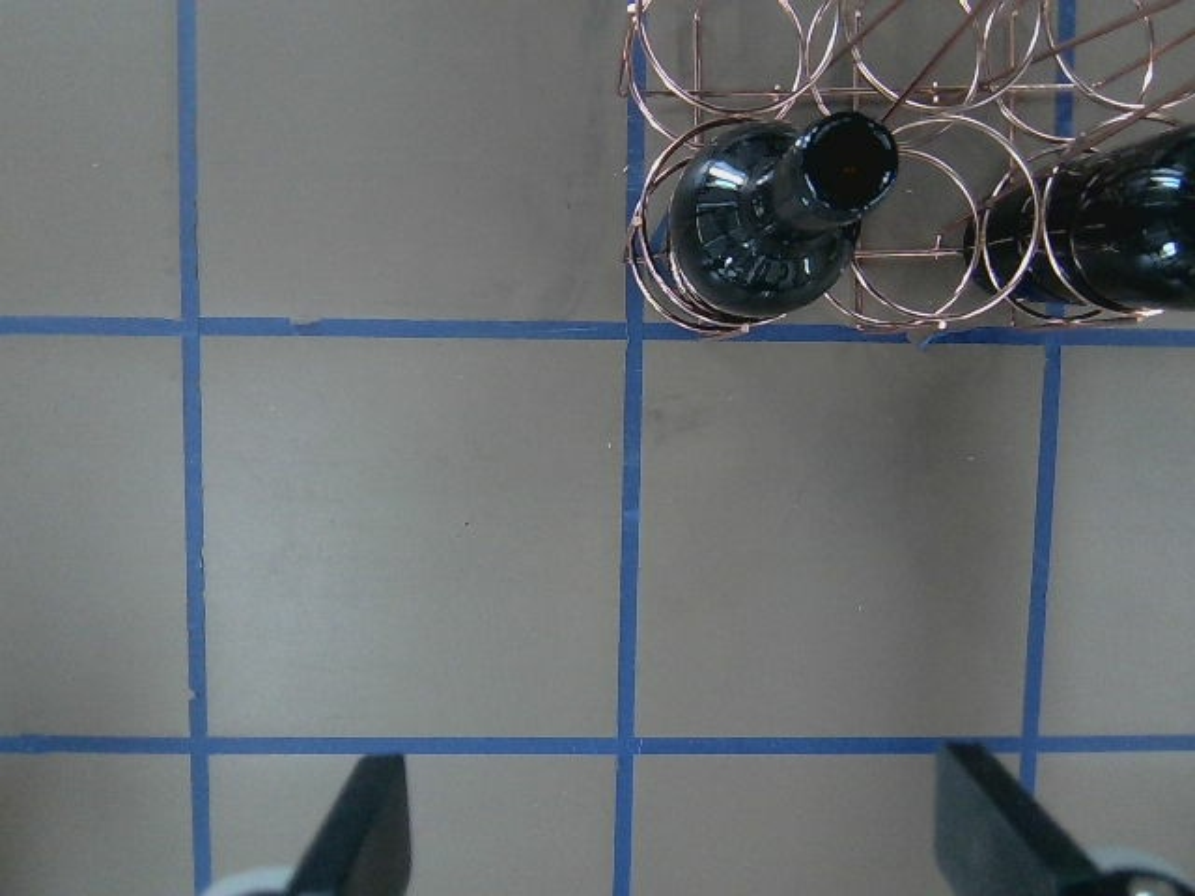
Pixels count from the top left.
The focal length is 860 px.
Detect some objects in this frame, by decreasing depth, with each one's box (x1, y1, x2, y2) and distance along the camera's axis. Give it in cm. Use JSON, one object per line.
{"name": "dark glass bottle", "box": [986, 125, 1195, 312], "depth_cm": 33.7}
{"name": "dark glass bottle", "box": [668, 112, 898, 319], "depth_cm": 29.0}

